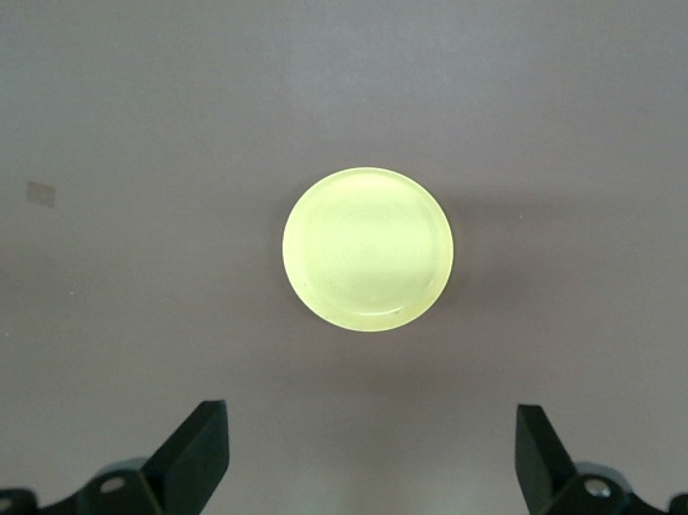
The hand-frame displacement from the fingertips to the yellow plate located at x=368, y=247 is 1.2 inches left, 0.1 inches up and 14.9 inches forward.
